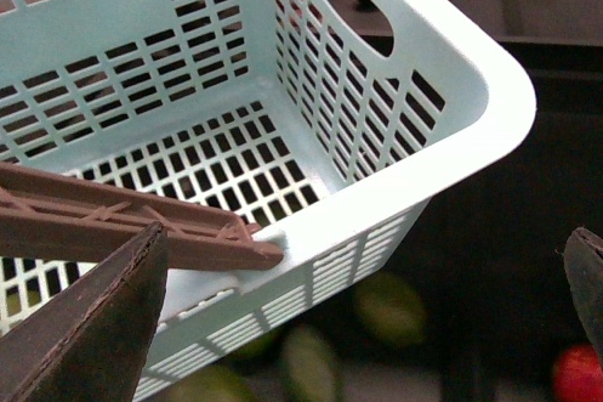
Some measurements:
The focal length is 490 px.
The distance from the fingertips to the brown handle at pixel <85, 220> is 0.063 metres.
